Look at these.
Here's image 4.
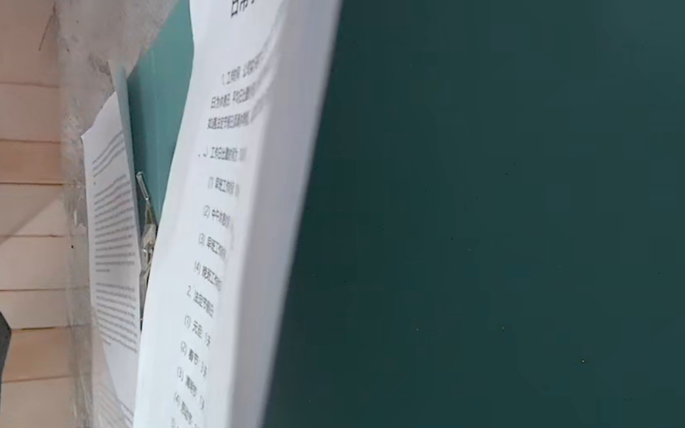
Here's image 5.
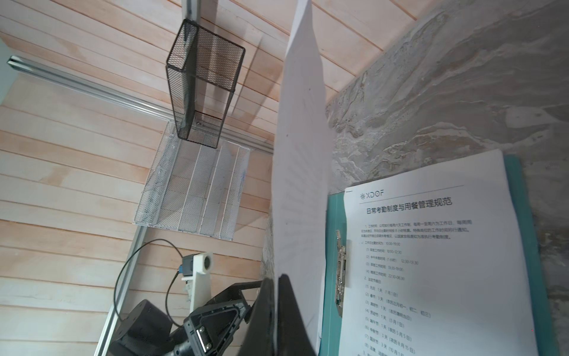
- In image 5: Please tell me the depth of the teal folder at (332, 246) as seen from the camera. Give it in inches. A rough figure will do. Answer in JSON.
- {"result_in": 15}
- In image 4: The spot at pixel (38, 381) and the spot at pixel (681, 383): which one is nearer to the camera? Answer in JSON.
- {"result": "spot at pixel (681, 383)"}
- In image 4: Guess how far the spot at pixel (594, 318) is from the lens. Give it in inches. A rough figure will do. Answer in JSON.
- {"result_in": 4}
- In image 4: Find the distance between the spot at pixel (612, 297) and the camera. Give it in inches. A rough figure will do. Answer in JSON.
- {"result_in": 4}
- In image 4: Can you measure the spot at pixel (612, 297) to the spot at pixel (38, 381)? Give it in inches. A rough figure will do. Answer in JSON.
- {"result_in": 30}
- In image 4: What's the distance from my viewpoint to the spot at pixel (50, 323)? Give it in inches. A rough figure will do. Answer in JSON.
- {"result_in": 27}
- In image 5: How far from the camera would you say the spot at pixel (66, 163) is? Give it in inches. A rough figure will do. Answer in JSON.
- {"result_in": 26}
